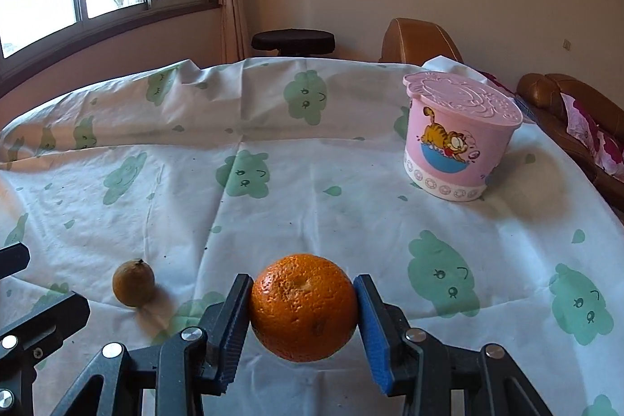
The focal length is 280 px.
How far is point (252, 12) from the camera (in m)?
1.89
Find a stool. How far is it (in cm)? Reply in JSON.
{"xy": [292, 42], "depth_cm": 161.8}
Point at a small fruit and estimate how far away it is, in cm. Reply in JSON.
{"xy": [134, 281], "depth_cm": 12.9}
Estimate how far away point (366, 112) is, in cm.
26.7
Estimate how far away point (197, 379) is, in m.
0.06
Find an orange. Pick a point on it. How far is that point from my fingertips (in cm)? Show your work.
Where the fingertips would meet: at (303, 285), depth ≈ 12.9 cm
Orange: at (304, 306), depth ≈ 9.4 cm
Forward = object depth - fingertip depth = 9.4 - 12.9 = -3.5 cm
Right of the fingertips ≈ 0.0 cm
Down from the fingertips ≈ -0.2 cm
Total distance = √(forward² + right² + down²) = √((-3.5)² + 0.0² + (-0.2)²) = 3.5 cm
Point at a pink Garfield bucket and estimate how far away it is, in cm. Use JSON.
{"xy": [462, 123], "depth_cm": 15.8}
